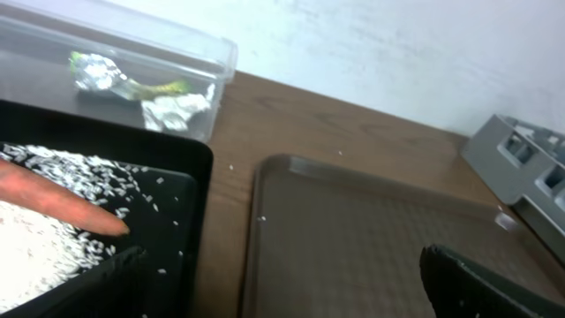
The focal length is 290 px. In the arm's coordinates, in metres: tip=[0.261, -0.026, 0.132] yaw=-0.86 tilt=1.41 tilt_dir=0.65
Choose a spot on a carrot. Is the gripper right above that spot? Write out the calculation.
Carrot: pixel (28, 191)
Where the gripper would land: below the picture
Offset right in the picture ≈ -0.159 m
Offset up in the picture ≈ 0.099 m
Picture right, in the arm's axes = (cos(yaw), sin(yaw)) = (cos(-0.86), sin(-0.86)) = (0.652, -0.758)
Picture up, in the arm's axes = (-sin(yaw), cos(yaw)) = (0.758, 0.652)
Move = offset right * picture right + offset up * picture up = -0.159 * (0.652, -0.758) + 0.099 * (0.758, 0.652) = (-0.029, 0.185) m
New position = tip + move = (0.261, -0.026) + (-0.029, 0.185) = (0.232, 0.159) m
Length of the move = sqrt((-0.029)^2 + 0.185^2) = 0.187 m
Lined up (within 0.02 m)? 0.187 >= 0.02, so no
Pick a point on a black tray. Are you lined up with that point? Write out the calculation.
Black tray: pixel (177, 157)
Where the gripper would land: below the picture
Offset right in the picture ≈ -0.073 m
Offset up in the picture ≈ 0.180 m
Picture right, in the arm's axes = (cos(yaw), sin(yaw)) = (cos(-0.86), sin(-0.86)) = (0.652, -0.758)
Picture up, in the arm's axes = (-sin(yaw), cos(yaw)) = (0.758, 0.652)
Move = offset right * picture right + offset up * picture up = -0.073 * (0.652, -0.758) + 0.180 * (0.758, 0.652) = (0.089, 0.173) m
New position = tip + move = (0.261, -0.026) + (0.089, 0.173) = (0.350, 0.147) m
Length of the move = sqrt(0.089^2 + 0.173^2) = 0.195 m
Lined up (within 0.02 m)? 0.195 >= 0.02, so no
